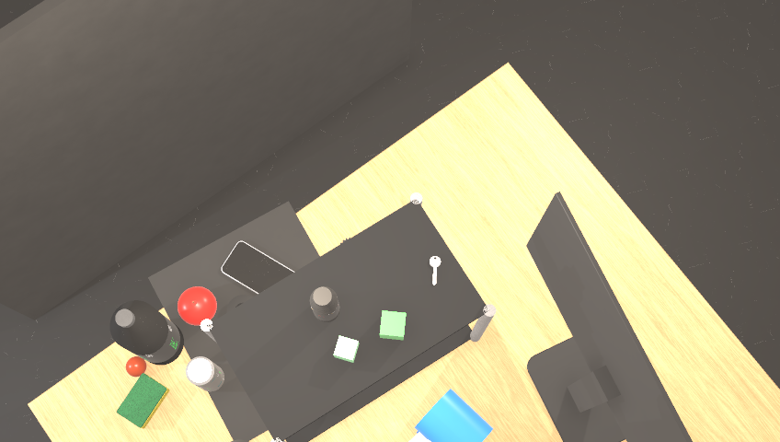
Q1. is the camera less than 0.92 metres away from the surface at (430, 214)
Return JSON.
A1. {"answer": false}

Q2. So is the cube @ (346, 349) further from the camera than 2.6 metres, would you say? Return JSON.
A2. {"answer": false}

Q3. how far away is the phone @ (253, 268) from the camera in this shot
Use meters. Round it. Return JSON.
A3. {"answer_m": 2.1}

Q4. How far does the camera sit from the surface at (194, 323), in meters? Round it. Return JSON.
A4. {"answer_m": 2.1}

Q5. What's the as-the-crow-flies distance from the phone @ (253, 268) to the cube @ (346, 349), in meters? Round it. Return JSON.
A5. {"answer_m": 0.4}

